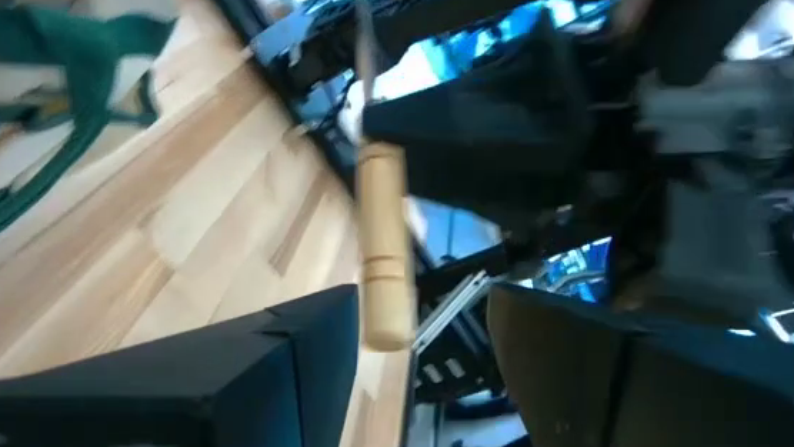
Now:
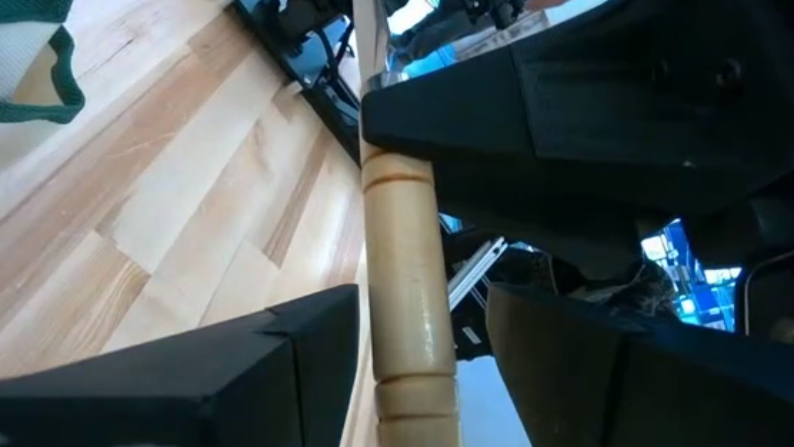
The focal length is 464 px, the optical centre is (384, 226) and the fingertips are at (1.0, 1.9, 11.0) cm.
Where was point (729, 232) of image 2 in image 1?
[581, 196]
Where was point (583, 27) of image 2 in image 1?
[486, 74]
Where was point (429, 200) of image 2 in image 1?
[402, 172]
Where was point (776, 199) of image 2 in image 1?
[608, 171]
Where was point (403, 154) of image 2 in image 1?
[385, 141]
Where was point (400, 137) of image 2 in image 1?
[384, 130]
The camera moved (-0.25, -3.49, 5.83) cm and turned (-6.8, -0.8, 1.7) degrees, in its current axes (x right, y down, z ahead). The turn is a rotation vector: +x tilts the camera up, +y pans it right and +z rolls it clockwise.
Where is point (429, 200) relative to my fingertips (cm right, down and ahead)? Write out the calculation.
In image 1: (402, 172)
Lens distortion: small
With the camera's turn undone = (402, 172) rotated by (6.8, 0.8, -1.7) degrees = (406, 114)
Disparity in y = 114 - 200 = -86 px
Pixels from centre = 114 - 226 = -112 px
Depth = (focal length * move down - pixels from centre * move ahead) / disparity = (464 * (-3.49) - (-112) * 5.83) / (-86) = (-1619.36 - (-652.96)) / (-86) = -966.4 / (-86) = 11.2 cm
Right of the camera = (x - centre x) * depth / focal length = (429 - 384) * 11.2 / 464 = 1.1 cm
Down from the camera = (y - centre y) * depth / focal length = (200 - 226) * 11.2 / 464 = -0.6 cm
From the fingertips = (right, down, depth) - fingertips = (1.1, -0.6, 11.2) - (1.0, 1.9, 11.0) = (0.1, -2.5, 0.2) cm
Would closing now pinch that exact spot? no
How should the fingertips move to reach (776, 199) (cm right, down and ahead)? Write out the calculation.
In image 1: (608, 171)
Lens distortion: small
With the camera's turn undone = (608, 171) rotated by (6.8, 0.8, -1.7) degrees = (619, 107)
Disparity in x = 619 - 776 = -157 px
Pixels from centre = 619 - 384 = 235 px
Depth = (focal length * move right - pixels from centre * move ahead) / disparity = (464 * (-0.25) - 235 * 5.83) / (-157) = (-116 - 1370.05) / (-157) = -1486.05 / (-157) = 9.5 cm
Right of the camera = (x - centre x) * depth / focal length = (776 - 384) * 9.5 / 464 = 8.0 cm
Down from the camera = (y - centre y) * depth / focal length = (199 - 226) * 9.5 / 464 = -0.6 cm
From the fingertips = (right, down, depth) - fingertips = (8.0, -0.6, 9.5) - (1.0, 1.9, 11.0) = (7.0, -2.5, -1.5) cm
Would closing now pinch that exact spot? no
